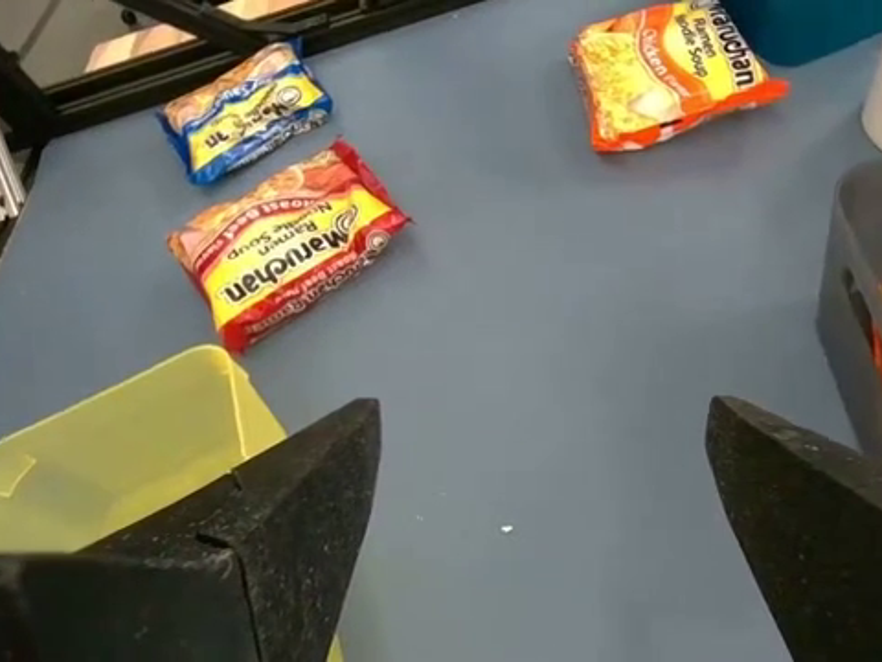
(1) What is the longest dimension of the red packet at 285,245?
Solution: 13.0 cm
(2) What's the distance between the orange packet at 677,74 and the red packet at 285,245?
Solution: 26.8 cm
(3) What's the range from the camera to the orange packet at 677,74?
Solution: 38.5 cm
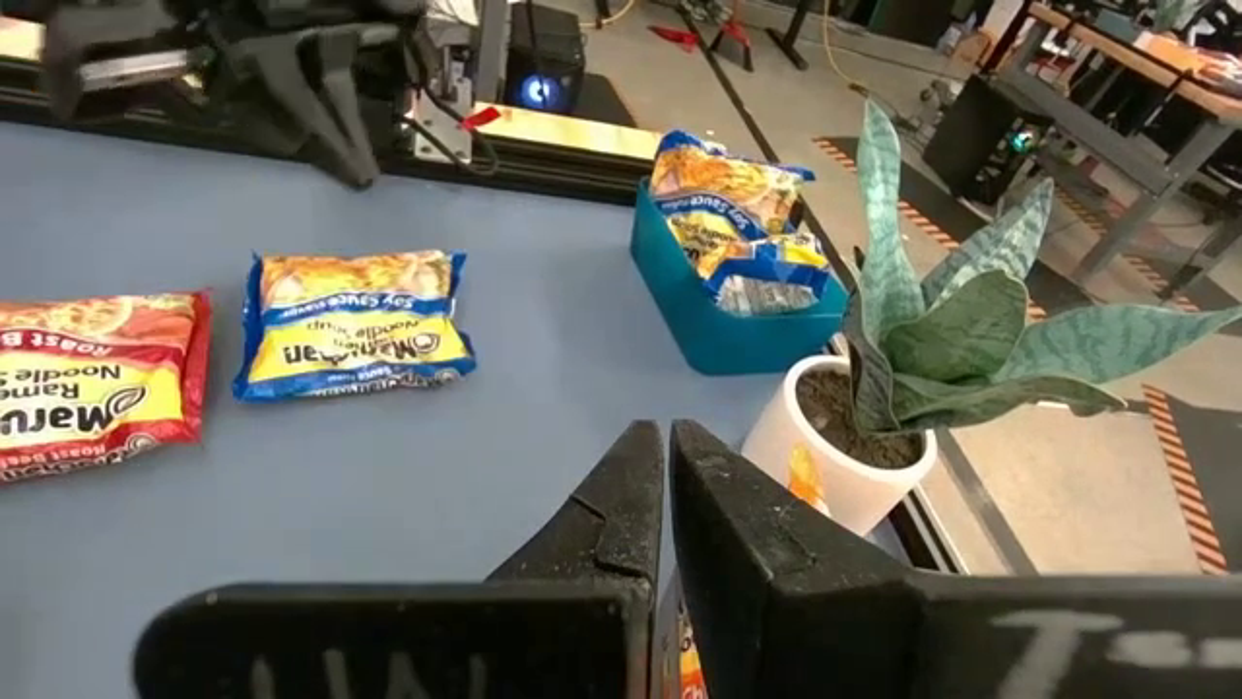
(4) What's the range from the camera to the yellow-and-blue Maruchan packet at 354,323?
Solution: 38.8 cm
